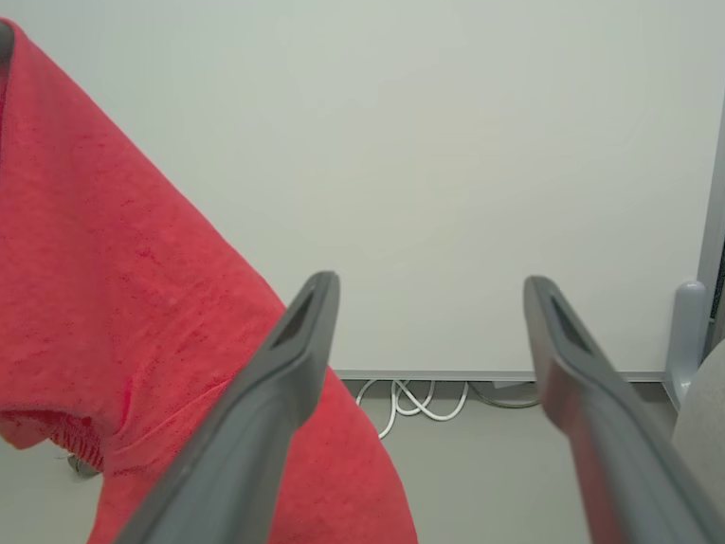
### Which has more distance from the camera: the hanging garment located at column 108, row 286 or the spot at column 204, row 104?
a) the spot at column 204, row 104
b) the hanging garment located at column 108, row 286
a

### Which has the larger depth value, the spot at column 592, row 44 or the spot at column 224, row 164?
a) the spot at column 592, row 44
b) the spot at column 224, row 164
b

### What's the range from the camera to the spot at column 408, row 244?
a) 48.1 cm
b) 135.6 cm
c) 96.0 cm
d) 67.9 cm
d

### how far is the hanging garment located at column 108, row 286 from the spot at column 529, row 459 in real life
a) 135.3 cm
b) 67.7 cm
b

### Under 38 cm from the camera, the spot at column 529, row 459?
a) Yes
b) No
b

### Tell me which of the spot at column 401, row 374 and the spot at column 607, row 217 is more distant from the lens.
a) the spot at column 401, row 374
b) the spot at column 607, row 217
a

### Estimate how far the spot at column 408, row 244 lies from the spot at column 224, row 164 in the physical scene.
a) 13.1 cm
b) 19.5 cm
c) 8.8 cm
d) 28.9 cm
d

